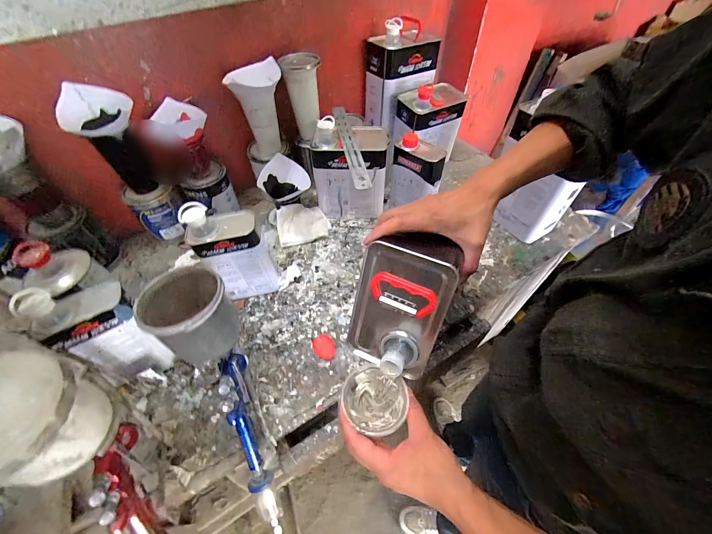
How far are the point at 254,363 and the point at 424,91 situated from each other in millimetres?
730

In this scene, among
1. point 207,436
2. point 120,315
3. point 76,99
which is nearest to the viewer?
point 120,315

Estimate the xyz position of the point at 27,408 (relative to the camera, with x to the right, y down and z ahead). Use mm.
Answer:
(-263, 113, 240)

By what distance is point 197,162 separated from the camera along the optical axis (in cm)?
64.7

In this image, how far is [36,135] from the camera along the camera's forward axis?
0.564 metres

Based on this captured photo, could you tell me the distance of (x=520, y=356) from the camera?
423mm

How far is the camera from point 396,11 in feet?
2.635

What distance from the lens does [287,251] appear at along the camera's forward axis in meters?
0.702

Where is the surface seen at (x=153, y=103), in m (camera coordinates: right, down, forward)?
(-0.412, -0.333, 0.609)

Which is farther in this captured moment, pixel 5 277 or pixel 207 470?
pixel 5 277

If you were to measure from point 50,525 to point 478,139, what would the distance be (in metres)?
1.370

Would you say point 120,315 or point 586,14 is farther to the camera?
point 586,14

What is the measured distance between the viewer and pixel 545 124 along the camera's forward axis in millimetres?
363

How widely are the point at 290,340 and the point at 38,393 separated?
346 mm

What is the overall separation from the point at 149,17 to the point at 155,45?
41 mm

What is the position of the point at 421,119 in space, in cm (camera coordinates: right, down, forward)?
(16.3, -37.0, 74.9)

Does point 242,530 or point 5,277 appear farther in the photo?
point 242,530

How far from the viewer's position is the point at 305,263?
677 mm

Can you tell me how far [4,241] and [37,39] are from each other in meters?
0.346

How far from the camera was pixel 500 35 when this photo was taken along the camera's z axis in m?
0.823

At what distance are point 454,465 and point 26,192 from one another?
0.798 metres

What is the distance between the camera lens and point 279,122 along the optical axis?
689 millimetres

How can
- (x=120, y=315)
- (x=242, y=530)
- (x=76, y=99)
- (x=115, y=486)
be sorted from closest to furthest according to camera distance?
1. (x=115, y=486)
2. (x=120, y=315)
3. (x=76, y=99)
4. (x=242, y=530)
